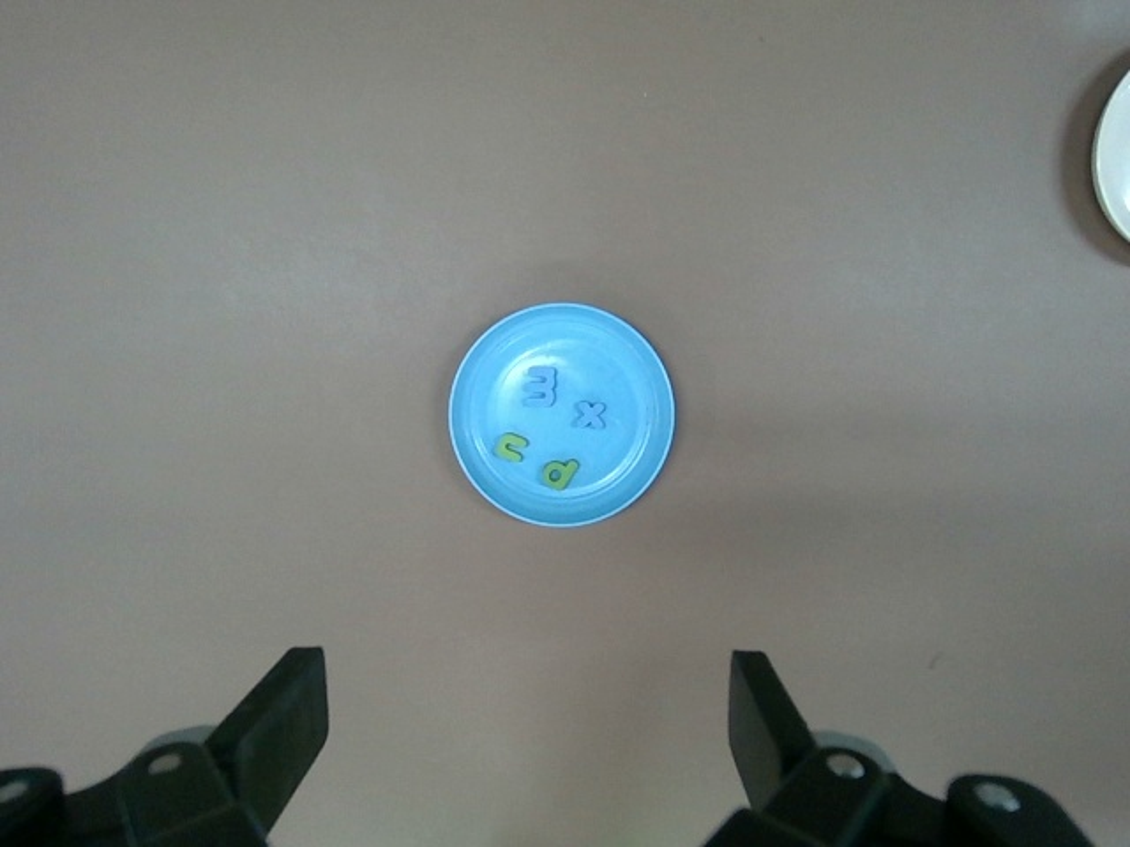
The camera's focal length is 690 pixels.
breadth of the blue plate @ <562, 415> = 8 inches
